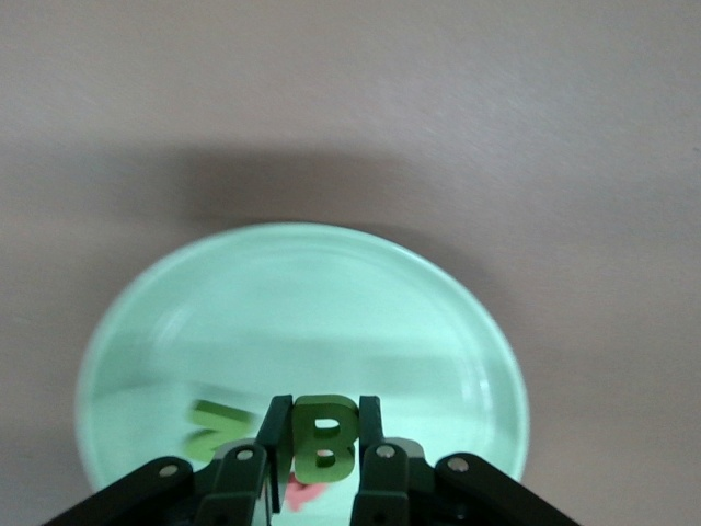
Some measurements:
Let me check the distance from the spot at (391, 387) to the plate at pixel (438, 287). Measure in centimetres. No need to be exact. 6 cm
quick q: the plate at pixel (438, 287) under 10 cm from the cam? no
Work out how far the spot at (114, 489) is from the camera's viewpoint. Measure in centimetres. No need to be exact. 10 cm
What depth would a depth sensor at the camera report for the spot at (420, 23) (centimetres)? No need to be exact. 17 cm
